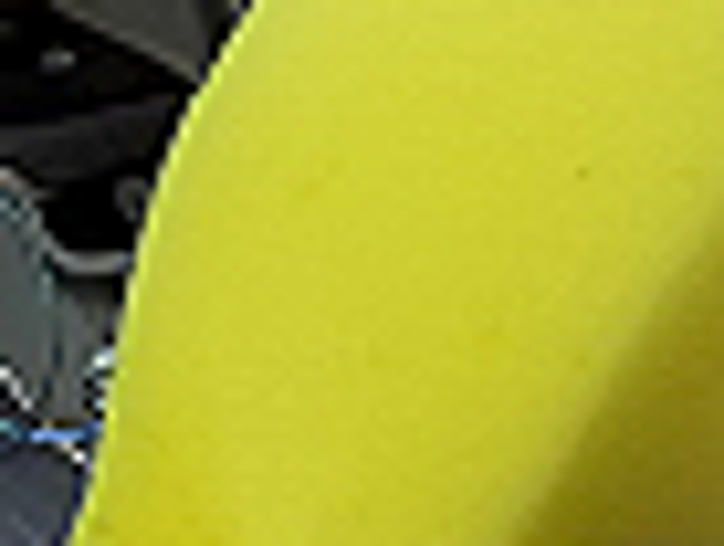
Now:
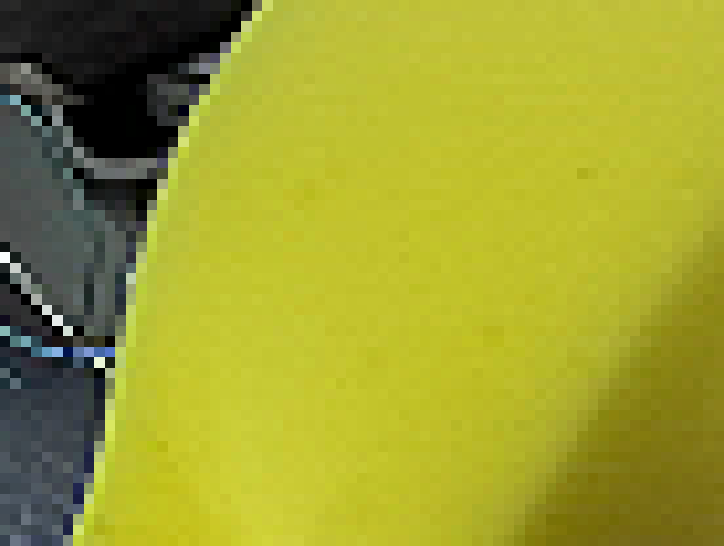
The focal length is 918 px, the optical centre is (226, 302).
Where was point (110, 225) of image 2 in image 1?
[79, 320]
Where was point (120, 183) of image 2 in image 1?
[90, 278]
